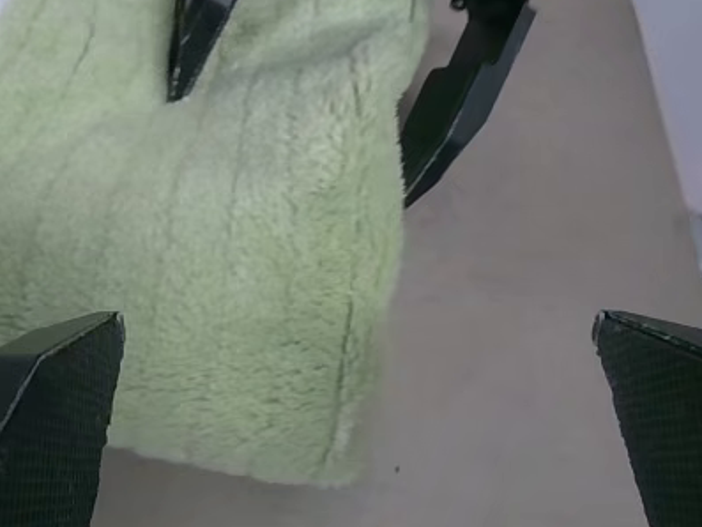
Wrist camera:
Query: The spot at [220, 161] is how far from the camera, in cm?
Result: The range from the camera to the spot at [220, 161] is 15.1 cm.
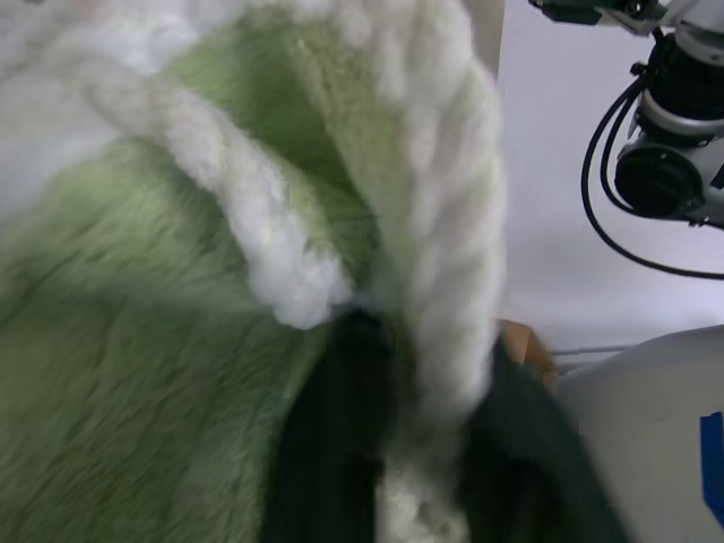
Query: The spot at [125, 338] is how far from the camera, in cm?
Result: The range from the camera to the spot at [125, 338] is 7.7 cm.
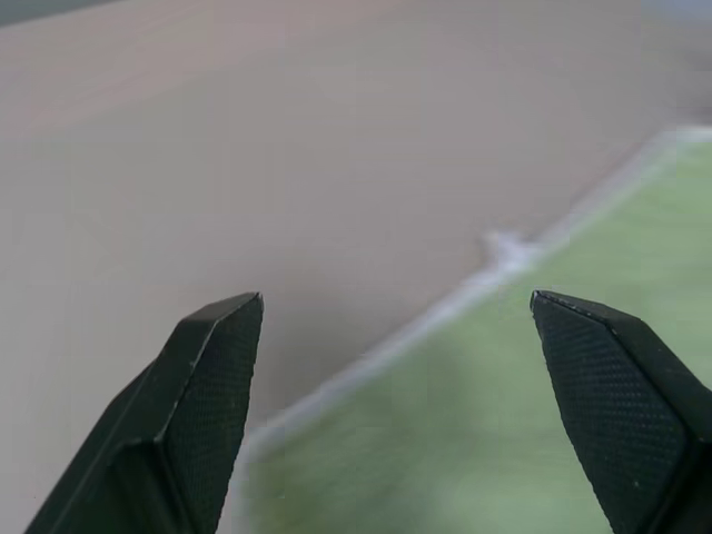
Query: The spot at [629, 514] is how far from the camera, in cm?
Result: The range from the camera to the spot at [629, 514] is 6.8 cm.
